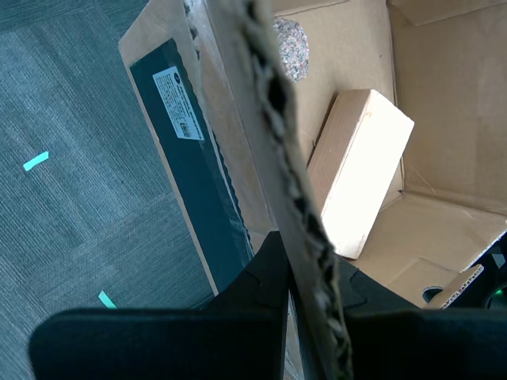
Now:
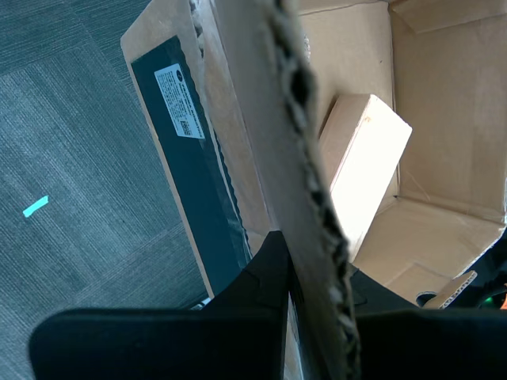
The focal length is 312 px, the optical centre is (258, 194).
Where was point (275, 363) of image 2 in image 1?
on the gripper
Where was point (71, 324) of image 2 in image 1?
on the gripper
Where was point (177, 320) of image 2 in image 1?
on the gripper
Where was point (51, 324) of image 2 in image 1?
on the gripper
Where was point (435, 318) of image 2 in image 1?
on the gripper
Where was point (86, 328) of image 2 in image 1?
on the gripper
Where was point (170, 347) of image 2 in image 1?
on the gripper
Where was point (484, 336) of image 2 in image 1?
on the gripper
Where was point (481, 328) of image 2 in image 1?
on the gripper
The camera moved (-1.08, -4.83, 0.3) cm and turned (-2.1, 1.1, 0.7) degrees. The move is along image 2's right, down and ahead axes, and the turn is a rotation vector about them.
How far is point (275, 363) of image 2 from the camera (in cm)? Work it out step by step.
Same point in image 1: it moves with the camera, so can't triangulate
Estimated depth ≈ 3.6 cm
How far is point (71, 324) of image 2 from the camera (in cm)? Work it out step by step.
Same point in image 1: it moves with the camera, so can't triangulate
Estimated depth ≈ 3.4 cm
